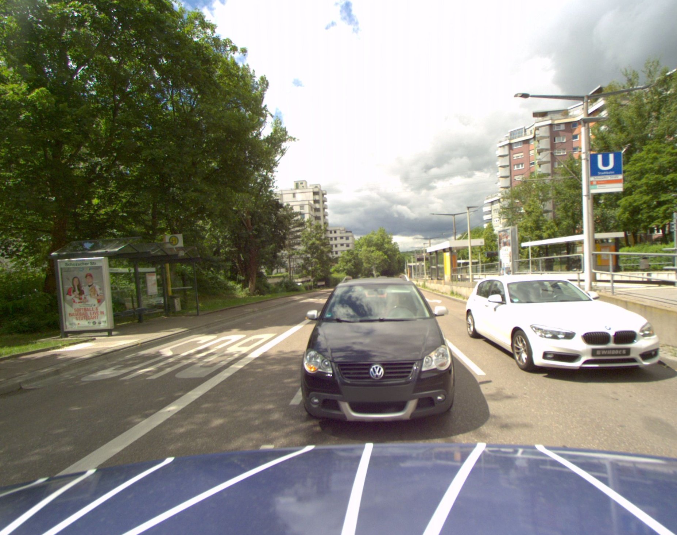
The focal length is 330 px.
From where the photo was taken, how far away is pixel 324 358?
3343 millimetres

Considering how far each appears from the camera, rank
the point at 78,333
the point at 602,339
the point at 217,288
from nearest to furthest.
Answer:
1. the point at 602,339
2. the point at 78,333
3. the point at 217,288

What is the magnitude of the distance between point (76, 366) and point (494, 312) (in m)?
8.08

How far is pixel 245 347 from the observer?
8502 millimetres

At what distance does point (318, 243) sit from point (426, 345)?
4071 centimetres

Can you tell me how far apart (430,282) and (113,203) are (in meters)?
24.8

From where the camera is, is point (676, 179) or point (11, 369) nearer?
point (11, 369)

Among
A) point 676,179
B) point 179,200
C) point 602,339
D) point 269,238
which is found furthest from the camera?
point 676,179

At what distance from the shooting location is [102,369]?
7063mm

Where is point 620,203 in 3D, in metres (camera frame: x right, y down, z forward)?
(32.76, -7.42, 35.65)

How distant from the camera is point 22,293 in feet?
43.0

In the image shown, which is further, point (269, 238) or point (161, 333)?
point (269, 238)

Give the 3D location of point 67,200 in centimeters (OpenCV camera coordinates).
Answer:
(-933, -231, 1268)

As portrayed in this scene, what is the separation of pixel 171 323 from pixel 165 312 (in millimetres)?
4026

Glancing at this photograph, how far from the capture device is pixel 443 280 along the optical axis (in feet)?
80.9

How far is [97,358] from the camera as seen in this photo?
753 cm

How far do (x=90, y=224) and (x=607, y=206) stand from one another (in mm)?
52593

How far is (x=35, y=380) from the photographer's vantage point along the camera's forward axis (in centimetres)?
611

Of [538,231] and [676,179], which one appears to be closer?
[676,179]

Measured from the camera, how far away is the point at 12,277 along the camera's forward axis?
1669cm

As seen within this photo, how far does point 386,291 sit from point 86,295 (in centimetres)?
911

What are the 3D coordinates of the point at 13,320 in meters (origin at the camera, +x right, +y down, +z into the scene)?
(-11.16, 1.89, 12.66)

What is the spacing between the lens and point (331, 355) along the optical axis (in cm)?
345
